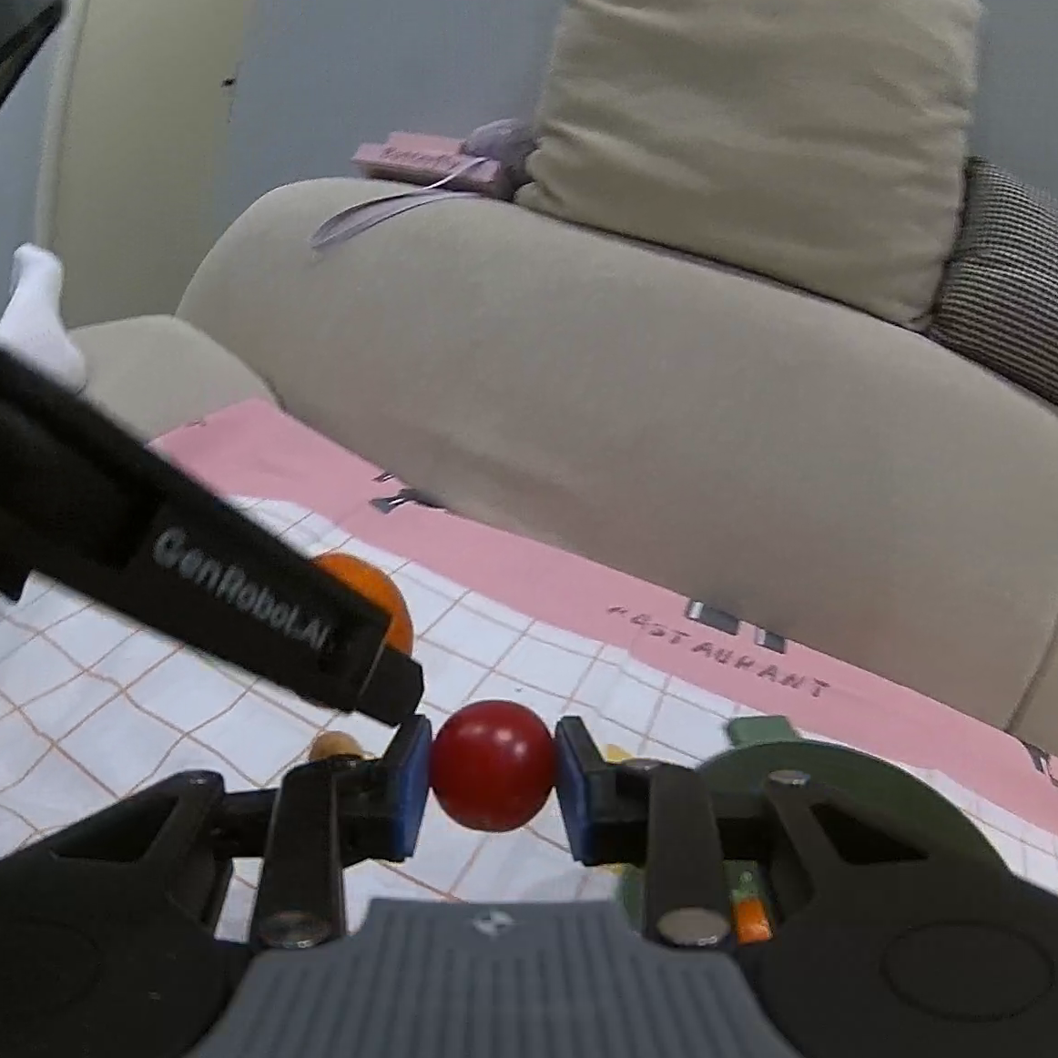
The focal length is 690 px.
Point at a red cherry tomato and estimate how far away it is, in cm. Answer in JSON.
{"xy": [493, 760], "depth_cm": 12.9}
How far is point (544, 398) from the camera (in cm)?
56.2
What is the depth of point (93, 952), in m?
0.047
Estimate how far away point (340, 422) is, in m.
0.638
